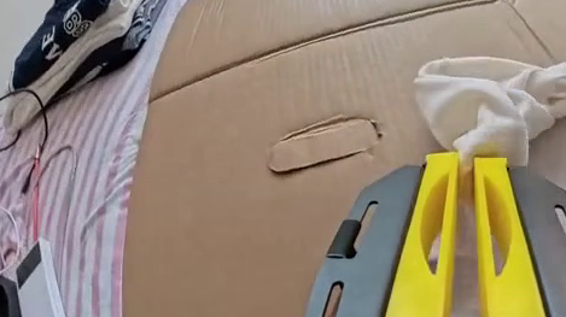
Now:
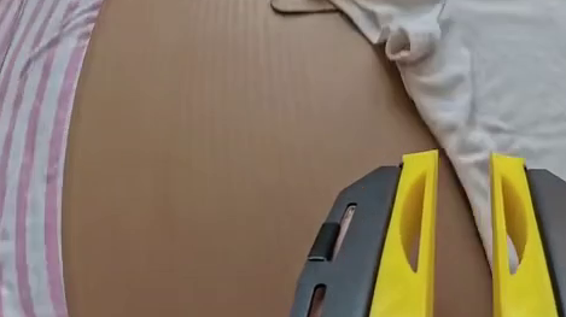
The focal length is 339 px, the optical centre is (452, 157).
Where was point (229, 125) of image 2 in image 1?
[243, 307]
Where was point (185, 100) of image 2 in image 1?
[205, 280]
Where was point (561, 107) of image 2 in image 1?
out of view
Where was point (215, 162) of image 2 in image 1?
out of view
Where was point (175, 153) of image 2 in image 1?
out of view
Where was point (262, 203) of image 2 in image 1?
out of view
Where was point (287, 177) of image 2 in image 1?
out of view
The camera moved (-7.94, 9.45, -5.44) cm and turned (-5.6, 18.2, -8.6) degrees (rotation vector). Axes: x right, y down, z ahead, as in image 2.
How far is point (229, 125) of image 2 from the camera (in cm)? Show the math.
Match in image 1: (243, 307)
Lens distortion: too large to triangulate
Depth by eye ≈ 22.6 cm
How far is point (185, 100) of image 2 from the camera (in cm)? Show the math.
Match in image 1: (205, 280)
Lens distortion: too large to triangulate
Depth by eye ≈ 21.9 cm
